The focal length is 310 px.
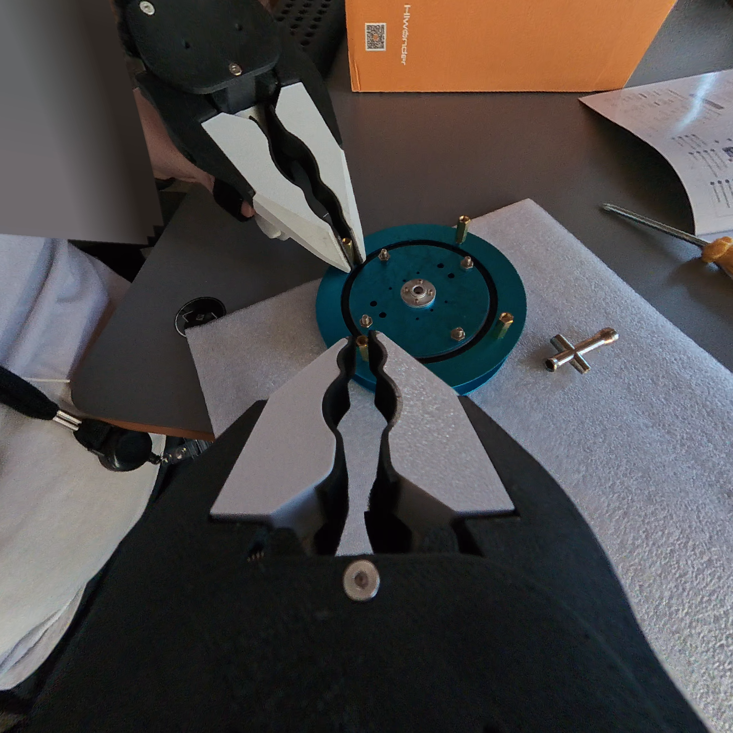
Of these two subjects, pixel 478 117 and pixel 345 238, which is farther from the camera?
pixel 478 117

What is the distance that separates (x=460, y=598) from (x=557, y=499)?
33mm

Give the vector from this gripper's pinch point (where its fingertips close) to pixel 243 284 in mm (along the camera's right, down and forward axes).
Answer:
(-89, -47, 72)

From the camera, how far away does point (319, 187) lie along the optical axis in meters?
0.180

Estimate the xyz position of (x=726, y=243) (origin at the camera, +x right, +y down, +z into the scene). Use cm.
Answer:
(24.2, -8.3, 20.7)

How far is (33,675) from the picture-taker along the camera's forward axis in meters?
0.245

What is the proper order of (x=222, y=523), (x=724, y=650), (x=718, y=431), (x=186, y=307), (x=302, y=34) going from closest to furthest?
(x=222, y=523) < (x=724, y=650) < (x=718, y=431) < (x=186, y=307) < (x=302, y=34)

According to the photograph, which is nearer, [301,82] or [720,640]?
[720,640]

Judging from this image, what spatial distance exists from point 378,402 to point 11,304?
0.248m

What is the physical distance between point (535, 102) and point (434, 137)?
0.402 ft

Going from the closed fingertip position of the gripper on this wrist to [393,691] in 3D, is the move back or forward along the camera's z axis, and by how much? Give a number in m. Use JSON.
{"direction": "back", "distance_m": 0.114}

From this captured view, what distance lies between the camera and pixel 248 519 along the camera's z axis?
63mm

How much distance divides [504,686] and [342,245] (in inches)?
7.19

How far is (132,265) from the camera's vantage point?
1.411 feet

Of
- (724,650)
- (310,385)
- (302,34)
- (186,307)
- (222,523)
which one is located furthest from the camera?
(302,34)

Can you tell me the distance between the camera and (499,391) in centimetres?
17.9

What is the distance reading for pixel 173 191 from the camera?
29.4 cm

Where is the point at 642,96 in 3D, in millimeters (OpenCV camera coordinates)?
(275, -269, 307)

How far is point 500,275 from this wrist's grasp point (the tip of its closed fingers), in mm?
95

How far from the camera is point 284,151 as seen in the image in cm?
18.4

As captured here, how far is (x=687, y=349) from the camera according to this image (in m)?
0.186

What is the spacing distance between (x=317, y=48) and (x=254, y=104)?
268 millimetres

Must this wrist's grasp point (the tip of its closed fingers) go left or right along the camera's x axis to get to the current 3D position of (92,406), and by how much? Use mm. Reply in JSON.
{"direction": "left", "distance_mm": 164}

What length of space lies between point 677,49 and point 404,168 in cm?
39.1

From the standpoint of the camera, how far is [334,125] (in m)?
0.180

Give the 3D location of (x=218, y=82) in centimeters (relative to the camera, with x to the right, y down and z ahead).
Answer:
(-7.5, -14.5, 15.7)
